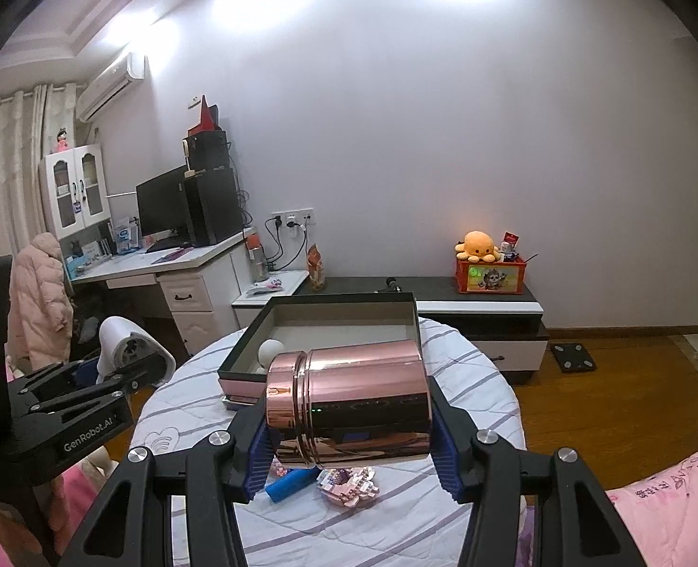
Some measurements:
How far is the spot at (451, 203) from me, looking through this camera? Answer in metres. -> Somewhere near 1.349 metres.
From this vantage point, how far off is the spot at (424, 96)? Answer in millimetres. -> I'd estimate 1162 millimetres.
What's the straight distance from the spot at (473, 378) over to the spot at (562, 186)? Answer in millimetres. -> About 1385 millimetres.
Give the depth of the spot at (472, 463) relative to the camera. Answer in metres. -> It's 0.062 metres away.
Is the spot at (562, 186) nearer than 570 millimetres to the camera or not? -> no
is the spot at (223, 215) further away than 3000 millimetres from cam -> no
